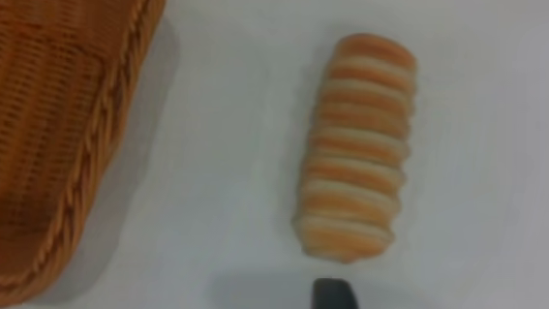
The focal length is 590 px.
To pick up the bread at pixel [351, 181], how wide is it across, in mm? 58 millimetres
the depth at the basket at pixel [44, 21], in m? 0.381 metres
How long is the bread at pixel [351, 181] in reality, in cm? 14.2 centimetres
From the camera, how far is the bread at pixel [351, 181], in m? 0.346 metres
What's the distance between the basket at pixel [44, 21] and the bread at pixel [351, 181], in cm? 22.0 centimetres
